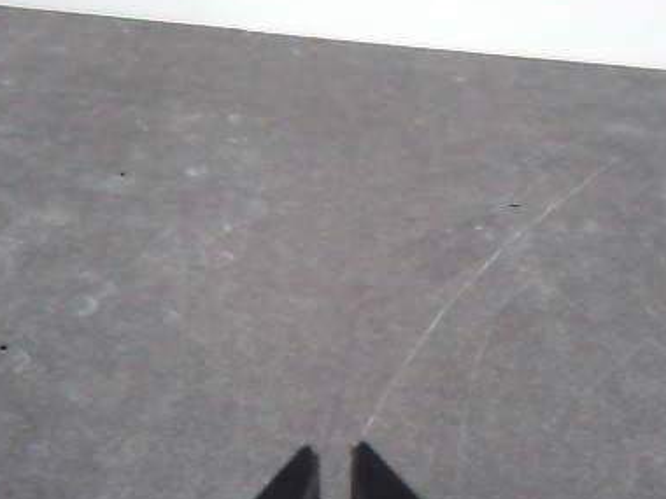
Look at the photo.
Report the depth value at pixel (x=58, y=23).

Maybe 65.6 cm.

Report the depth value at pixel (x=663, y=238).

Maybe 45.1 cm.

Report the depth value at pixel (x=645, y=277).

Maybe 41.2 cm.

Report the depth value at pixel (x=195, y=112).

Maybe 53.2 cm.

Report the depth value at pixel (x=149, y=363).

Maybe 31.2 cm.

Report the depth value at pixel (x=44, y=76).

Maybe 55.8 cm.

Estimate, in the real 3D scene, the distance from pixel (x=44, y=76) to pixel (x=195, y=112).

11.6 cm or so.

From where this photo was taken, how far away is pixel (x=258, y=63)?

Around 62.9 cm.

